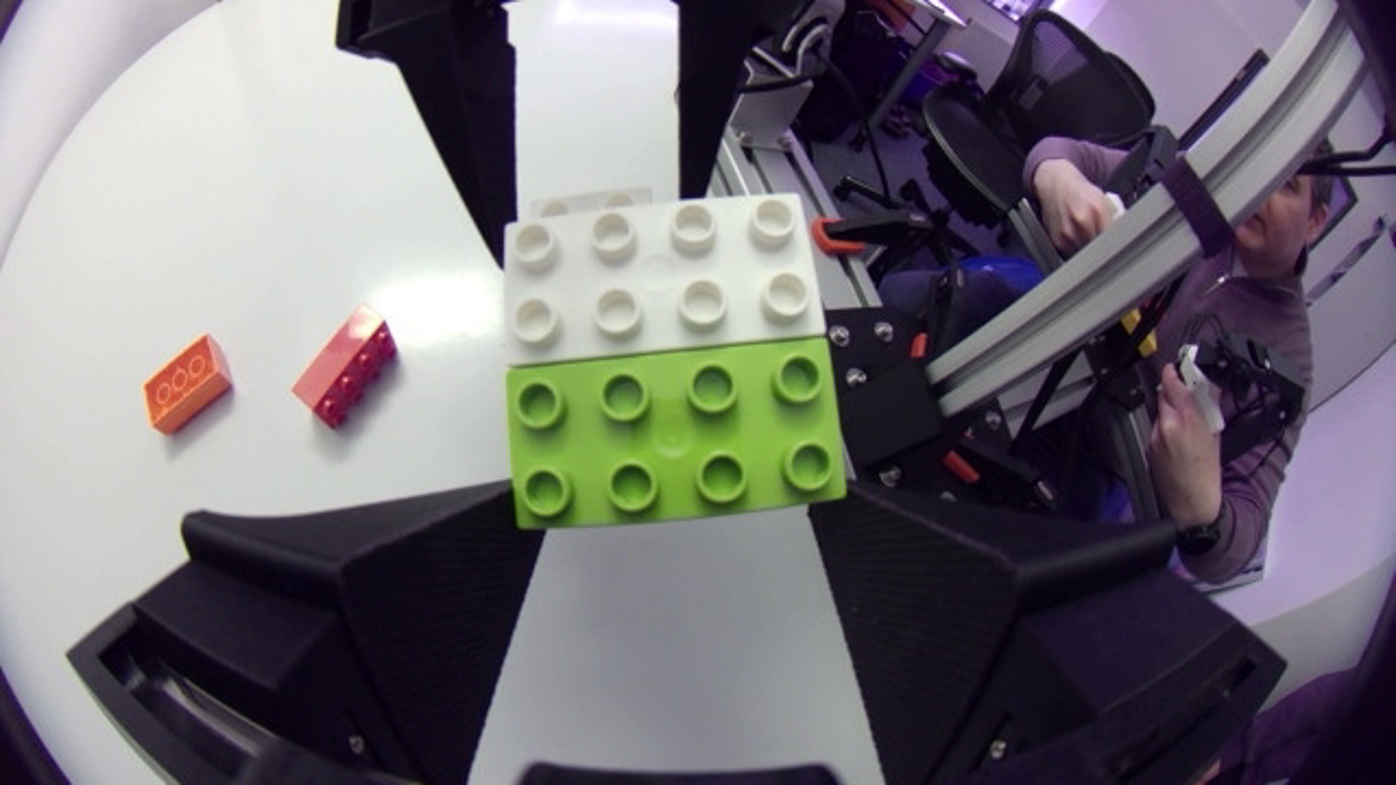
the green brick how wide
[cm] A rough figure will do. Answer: 3
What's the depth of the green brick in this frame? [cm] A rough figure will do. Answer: 10
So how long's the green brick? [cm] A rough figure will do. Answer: 7
